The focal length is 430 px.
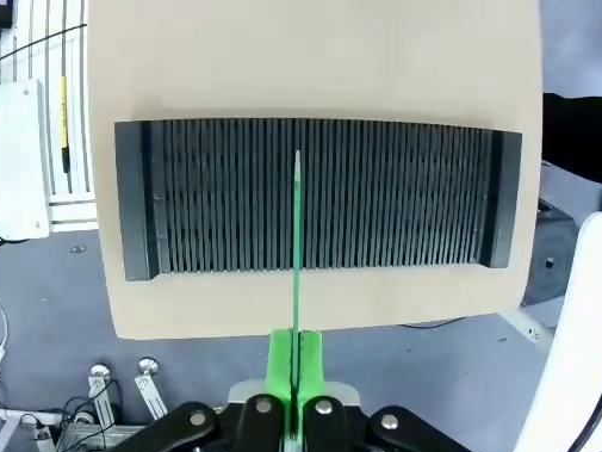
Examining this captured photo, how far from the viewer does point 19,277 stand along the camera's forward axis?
1340mm

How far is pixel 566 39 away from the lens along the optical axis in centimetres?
139.4

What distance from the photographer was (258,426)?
9.7cm

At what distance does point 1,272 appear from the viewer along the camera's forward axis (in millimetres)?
1323

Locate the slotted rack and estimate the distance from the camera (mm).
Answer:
[317,193], 490 mm

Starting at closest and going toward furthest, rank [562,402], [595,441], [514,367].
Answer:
[562,402] < [595,441] < [514,367]

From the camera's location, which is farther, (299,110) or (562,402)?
(562,402)

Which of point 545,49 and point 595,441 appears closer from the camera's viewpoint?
point 595,441

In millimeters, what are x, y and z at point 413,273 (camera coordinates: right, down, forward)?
(149, 63, 552)

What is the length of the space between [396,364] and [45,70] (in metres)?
1.539

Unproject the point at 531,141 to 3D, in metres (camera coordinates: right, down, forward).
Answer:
(0.326, -0.122, 0.538)

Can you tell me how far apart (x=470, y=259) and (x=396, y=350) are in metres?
1.157

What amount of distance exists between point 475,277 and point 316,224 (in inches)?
9.90

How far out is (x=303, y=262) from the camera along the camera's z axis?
50.9 cm

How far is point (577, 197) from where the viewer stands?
1.602m

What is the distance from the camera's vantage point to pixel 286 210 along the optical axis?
0.488 meters

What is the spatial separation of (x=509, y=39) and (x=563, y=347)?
527 mm

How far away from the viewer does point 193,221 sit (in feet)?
1.558
